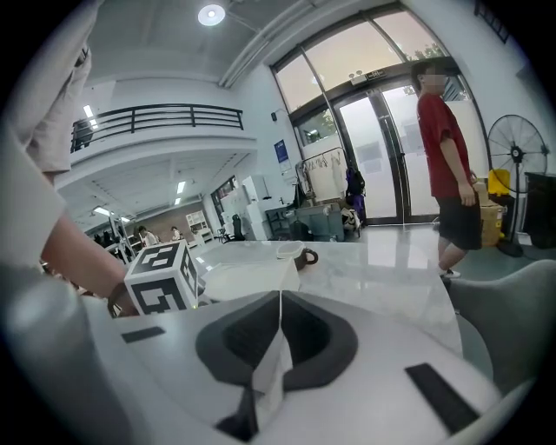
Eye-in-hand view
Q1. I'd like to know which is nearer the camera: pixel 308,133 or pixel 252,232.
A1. Pixel 308,133

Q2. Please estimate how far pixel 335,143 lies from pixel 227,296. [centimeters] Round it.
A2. 284 cm

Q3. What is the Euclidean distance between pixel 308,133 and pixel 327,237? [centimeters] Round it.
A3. 221 cm

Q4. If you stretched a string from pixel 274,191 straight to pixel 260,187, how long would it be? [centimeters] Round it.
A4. 40 cm

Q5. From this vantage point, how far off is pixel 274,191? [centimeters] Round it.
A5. 328 cm

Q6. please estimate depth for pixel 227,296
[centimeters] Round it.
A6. 25 cm

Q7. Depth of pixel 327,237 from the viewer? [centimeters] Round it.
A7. 224 cm

